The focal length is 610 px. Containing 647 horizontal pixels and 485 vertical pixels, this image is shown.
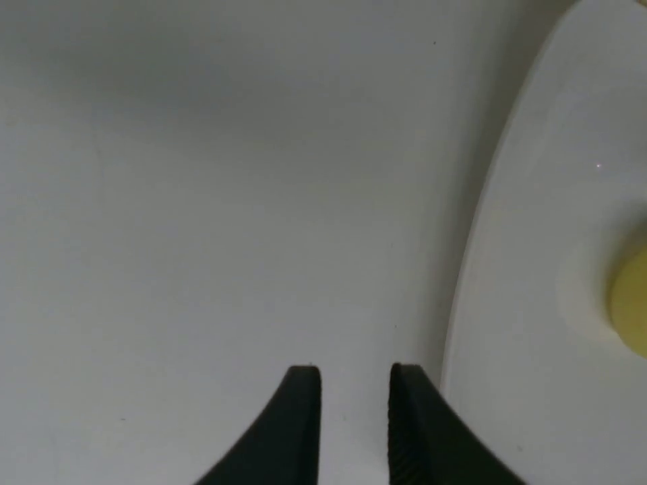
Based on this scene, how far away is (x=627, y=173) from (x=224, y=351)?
20.6 cm

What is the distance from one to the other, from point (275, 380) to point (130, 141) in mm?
96

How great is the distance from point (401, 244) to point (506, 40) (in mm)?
95

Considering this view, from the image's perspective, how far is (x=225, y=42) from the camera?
0.197 meters

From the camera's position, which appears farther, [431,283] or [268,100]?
[431,283]

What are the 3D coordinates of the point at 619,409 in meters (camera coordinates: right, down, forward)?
(0.150, 0.085, 0.306)

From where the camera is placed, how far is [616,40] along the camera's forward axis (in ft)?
0.863

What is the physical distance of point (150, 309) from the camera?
0.641 feet

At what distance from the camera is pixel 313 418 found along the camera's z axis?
96mm

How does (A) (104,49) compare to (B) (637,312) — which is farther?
(B) (637,312)

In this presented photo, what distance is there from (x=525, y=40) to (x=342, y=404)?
167 millimetres

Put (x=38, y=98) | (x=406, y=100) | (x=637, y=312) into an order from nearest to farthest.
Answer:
(x=38, y=98)
(x=406, y=100)
(x=637, y=312)

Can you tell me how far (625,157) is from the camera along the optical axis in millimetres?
285

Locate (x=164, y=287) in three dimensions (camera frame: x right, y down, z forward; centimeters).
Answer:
(-5.1, 1.5, 19.7)

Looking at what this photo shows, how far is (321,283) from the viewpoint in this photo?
0.223 meters

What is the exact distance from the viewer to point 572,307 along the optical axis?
0.922 feet

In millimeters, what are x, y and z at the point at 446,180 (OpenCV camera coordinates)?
(49, -25, 244)

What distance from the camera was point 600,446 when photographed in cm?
30.2

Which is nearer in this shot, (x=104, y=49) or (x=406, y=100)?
(x=104, y=49)

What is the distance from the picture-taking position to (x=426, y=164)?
0.239 m

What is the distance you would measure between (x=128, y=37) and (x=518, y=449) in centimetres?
23.2

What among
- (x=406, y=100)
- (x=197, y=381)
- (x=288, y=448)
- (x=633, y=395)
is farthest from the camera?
(x=633, y=395)

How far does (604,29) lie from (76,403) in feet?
0.814
